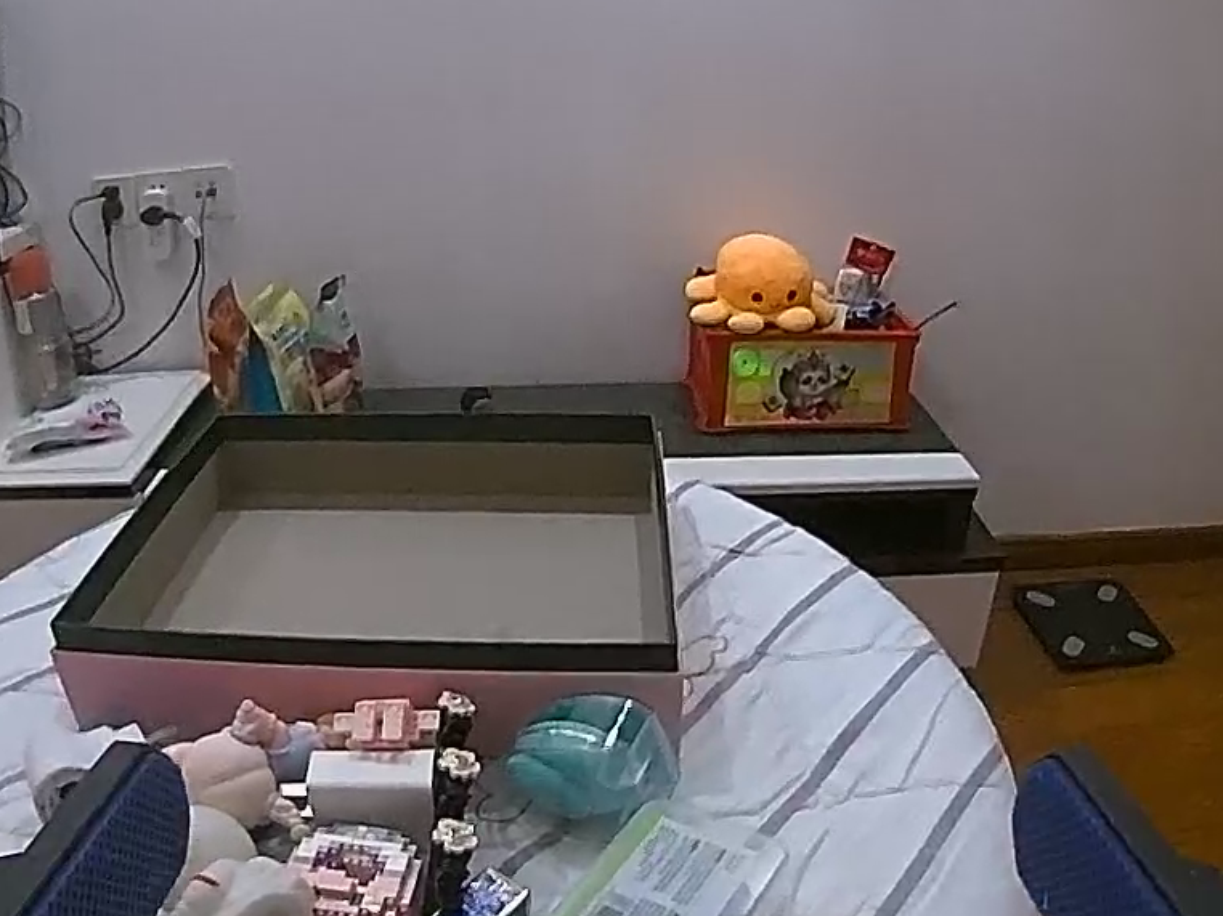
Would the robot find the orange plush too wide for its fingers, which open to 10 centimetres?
Yes
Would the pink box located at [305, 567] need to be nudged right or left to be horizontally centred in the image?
Right
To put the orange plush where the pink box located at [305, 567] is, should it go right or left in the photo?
Left
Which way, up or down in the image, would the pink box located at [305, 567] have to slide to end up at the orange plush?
Up
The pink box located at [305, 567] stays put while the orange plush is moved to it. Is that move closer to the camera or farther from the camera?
Closer
